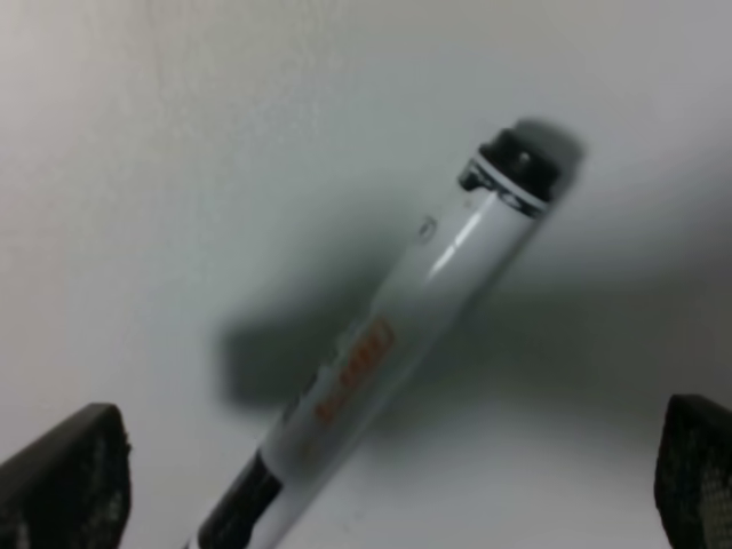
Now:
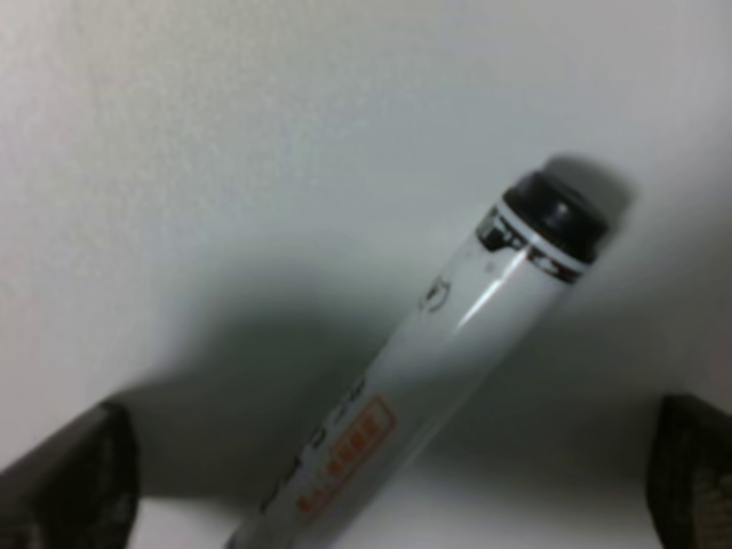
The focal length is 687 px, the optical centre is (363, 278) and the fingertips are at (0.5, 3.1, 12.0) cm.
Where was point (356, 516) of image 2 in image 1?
[362, 420]
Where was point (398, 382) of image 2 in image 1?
[396, 302]
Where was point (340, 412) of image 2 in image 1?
[349, 333]
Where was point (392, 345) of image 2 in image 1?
[393, 275]
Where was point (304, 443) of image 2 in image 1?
[320, 361]
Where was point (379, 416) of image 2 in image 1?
[381, 333]
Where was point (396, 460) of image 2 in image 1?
[395, 372]
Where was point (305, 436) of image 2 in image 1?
[320, 356]
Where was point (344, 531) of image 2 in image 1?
[352, 433]
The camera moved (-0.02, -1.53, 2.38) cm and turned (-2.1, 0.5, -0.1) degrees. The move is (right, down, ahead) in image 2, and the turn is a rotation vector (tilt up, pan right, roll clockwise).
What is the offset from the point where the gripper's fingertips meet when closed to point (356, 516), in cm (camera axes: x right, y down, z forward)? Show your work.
Same point in image 1: (362, 420)
Lens distortion: small
Corrected for the turn = (362, 420) rotated by (2.1, -0.5, 0.1) degrees = (356, 394)
Parallax in y = 394 - 516 = -122 px
Pixels from centre = 394 - 278 = 116 px
Depth = (focal length × move down - pixels from centre × move ahead) / parallax = (687 × (-1.53) - 116 × 2.38) / (-122) = (-1051.11 - 276.08) / (-122) = -1327.19 / (-122) = 10.9 cm
Right of the camera = (x - centre x) × depth / focal length = (356 - 363) × 10.9 / 687 = -0.1 cm
Down from the camera = (y - centre y) × depth / focal length = (516 - 278) × 10.9 / 687 = 3.8 cm
From the fingertips = (right, down, depth) - fingertips = (-0.1, 3.8, 10.9) - (0.5, 3.1, 12.0) = (-0.6, 0.7, -1.1) cm
Would the fingertips close on that exact spot? yes
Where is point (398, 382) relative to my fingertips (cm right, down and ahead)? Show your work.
Same point in image 1: (396, 302)
Lens distortion: small
Corrected for the turn = (396, 302) rotated by (2.1, -0.5, 0.1) degrees = (390, 277)
Parallax in y = 277 - 382 = -105 px
Pixels from centre = 277 - 278 = -1 px
Depth = (focal length × move down - pixels from centre × move ahead) / parallax = (687 × (-1.53) - (-1) × 2.38) / (-105) = (-1051.11 - (-2.38)) / (-105) = -1048.73 / (-105) = 10.0 cm
Right of the camera = (x - centre x) × depth / focal length = (398 - 363) × 10.0 / 687 = 0.5 cm
Down from the camera = (y - centre y) × depth / focal length = (382 - 278) × 10.0 / 687 = 1.5 cm
From the fingertips = (right, down, depth) - fingertips = (0.5, 1.5, 10.0) - (0.5, 3.1, 12.0) = (0.0, -1.6, -2.0) cm
Would the fingertips close on that exact spot? no
